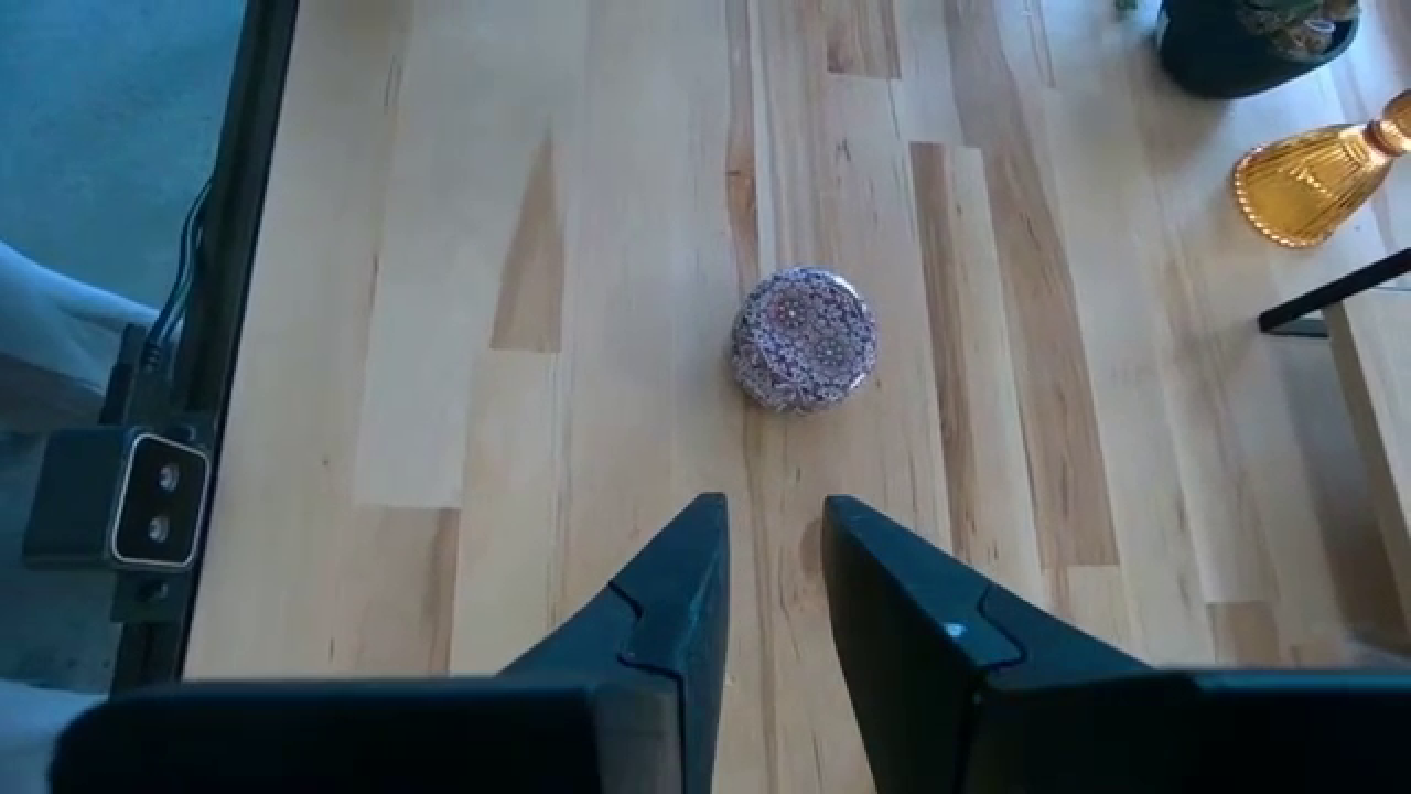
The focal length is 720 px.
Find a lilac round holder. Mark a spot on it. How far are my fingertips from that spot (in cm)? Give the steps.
Where the fingertips would meet: at (789, 520), depth ≈ 10.9 cm
Lilac round holder: at (803, 338), depth ≈ 30.6 cm
Ahead = object depth - fingertip depth = 30.6 - 10.9 = 19.7 cm
Right of the fingertips ≈ 2.5 cm
Down from the fingertips ≈ -4.4 cm
Total distance = sqrt(ahead^2 + right^2 + down^2) = sqrt(19.7^2 + 2.5^2 + (-4.4)^2) = 20.3 cm
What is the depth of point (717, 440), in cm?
32.8
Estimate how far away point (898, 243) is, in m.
0.375
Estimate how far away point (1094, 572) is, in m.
0.345
